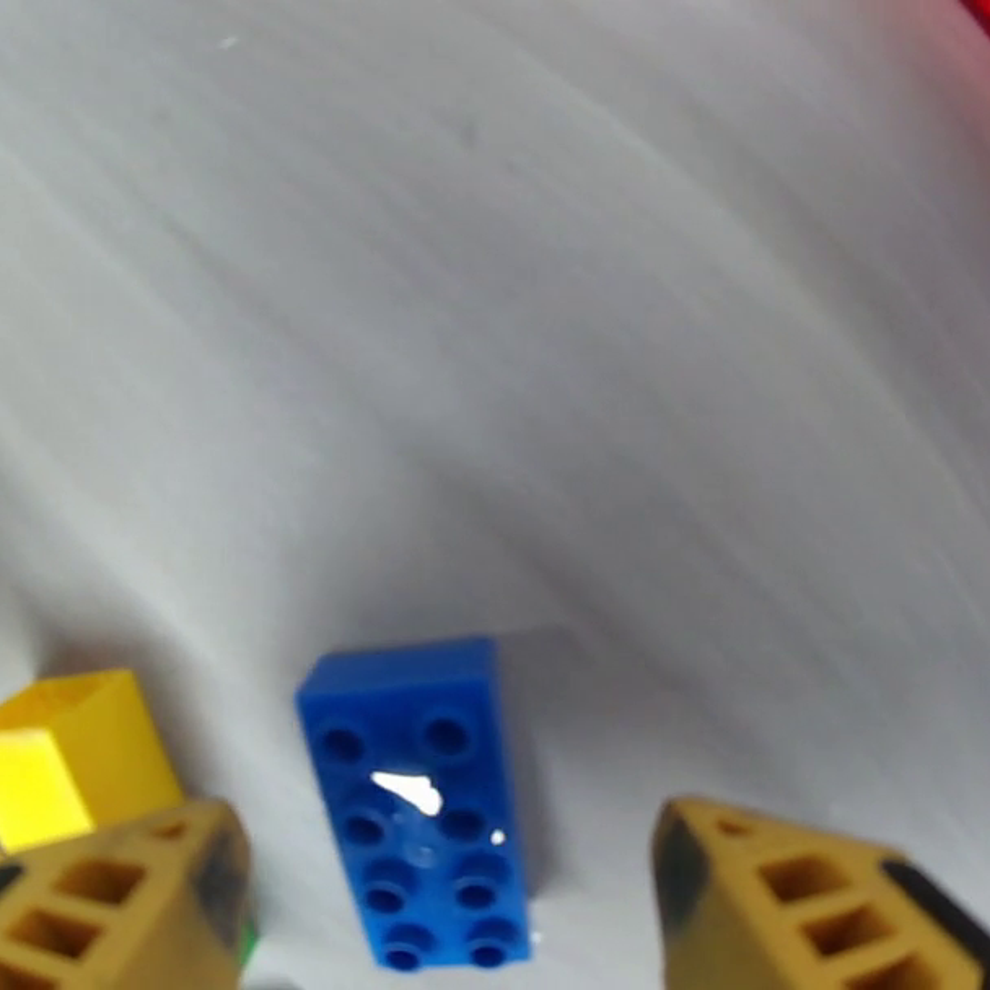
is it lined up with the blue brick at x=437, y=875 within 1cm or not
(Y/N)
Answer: N
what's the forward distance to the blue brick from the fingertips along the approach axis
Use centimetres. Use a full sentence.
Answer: In the pointing direction, the distance still to close between the jaws and the blue brick is 0.6cm.
